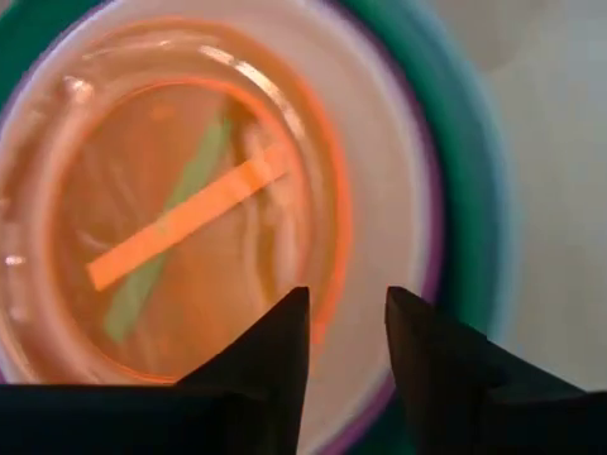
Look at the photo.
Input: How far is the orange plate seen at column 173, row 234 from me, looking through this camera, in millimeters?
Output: 152 millimeters
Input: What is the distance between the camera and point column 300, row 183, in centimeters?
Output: 14.1 centimeters
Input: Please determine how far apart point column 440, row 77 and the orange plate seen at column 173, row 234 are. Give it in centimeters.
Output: 10.9 centimeters
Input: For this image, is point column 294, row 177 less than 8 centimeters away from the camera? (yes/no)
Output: no
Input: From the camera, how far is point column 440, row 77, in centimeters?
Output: 13.8 centimeters
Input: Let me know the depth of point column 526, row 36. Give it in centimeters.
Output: 14.4 centimeters
